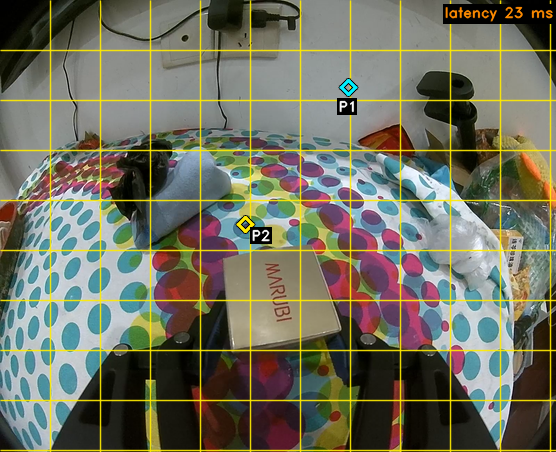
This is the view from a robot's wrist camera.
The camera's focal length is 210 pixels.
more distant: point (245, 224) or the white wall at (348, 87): The white wall at (348, 87).
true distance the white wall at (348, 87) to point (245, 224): 23.6 centimetres.
